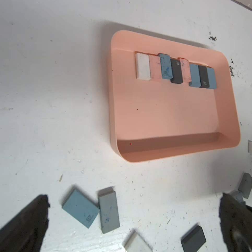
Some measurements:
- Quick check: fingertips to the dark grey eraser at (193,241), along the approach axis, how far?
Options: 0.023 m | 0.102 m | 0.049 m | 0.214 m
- 0.102 m
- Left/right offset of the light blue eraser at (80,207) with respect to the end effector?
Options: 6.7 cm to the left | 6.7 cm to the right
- 6.7 cm to the left
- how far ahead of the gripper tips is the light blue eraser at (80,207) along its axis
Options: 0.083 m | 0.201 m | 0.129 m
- 0.083 m
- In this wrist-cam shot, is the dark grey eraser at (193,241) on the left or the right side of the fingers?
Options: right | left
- right
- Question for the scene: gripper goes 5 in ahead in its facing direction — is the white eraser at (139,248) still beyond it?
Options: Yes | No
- No
